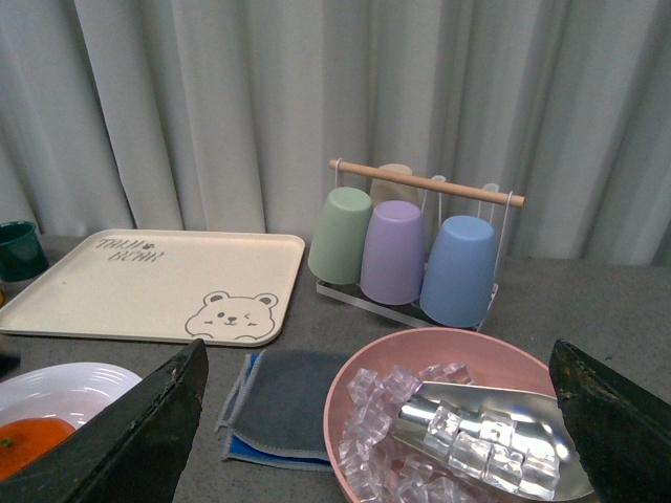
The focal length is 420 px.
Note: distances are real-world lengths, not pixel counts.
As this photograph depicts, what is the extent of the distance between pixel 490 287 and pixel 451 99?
31.8 cm

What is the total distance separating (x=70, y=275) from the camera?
64.3cm

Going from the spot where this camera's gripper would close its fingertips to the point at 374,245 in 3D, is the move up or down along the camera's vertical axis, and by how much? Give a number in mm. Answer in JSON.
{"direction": "up", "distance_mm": 35}

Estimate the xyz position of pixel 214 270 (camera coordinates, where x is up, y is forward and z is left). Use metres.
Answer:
(-0.022, 0.650, 0.189)

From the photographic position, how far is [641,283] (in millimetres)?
622

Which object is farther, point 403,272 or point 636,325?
point 636,325

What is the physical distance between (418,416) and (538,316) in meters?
0.312

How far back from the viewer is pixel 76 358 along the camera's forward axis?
49.3cm

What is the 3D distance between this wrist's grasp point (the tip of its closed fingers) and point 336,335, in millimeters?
431

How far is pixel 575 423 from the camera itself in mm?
90

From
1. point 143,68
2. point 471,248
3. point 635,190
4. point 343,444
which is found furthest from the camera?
point 635,190

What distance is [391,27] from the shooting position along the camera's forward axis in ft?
1.859

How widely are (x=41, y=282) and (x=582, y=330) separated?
2.503 feet

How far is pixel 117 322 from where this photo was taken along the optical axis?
54.7 cm

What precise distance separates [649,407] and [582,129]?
641mm

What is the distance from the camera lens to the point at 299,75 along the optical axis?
576 millimetres

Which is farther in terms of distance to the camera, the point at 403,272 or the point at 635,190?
the point at 635,190

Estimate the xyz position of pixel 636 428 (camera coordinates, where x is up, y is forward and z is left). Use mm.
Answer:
(-31, 74, -54)

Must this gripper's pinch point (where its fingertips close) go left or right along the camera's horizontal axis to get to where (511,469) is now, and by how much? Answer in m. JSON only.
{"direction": "right", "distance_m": 0.111}

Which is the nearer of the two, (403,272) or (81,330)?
(403,272)

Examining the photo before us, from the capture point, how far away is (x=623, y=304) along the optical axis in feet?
1.901

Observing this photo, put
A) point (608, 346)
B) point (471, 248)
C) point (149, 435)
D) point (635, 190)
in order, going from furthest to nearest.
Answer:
1. point (635, 190)
2. point (608, 346)
3. point (471, 248)
4. point (149, 435)

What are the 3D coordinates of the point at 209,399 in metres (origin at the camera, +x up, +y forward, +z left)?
(-0.152, 0.441, 0.135)

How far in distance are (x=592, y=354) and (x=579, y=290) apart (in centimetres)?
13.9

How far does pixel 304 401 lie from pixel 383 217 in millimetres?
210

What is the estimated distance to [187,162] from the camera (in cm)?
68.0

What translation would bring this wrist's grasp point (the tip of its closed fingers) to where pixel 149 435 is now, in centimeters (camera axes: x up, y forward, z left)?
(-1.0, -2.6, 4.1)
